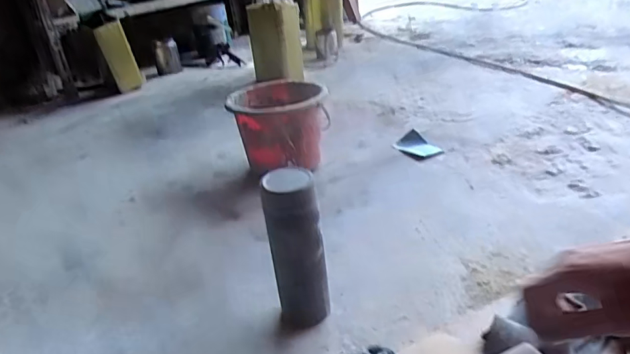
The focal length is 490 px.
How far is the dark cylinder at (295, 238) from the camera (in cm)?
65.5
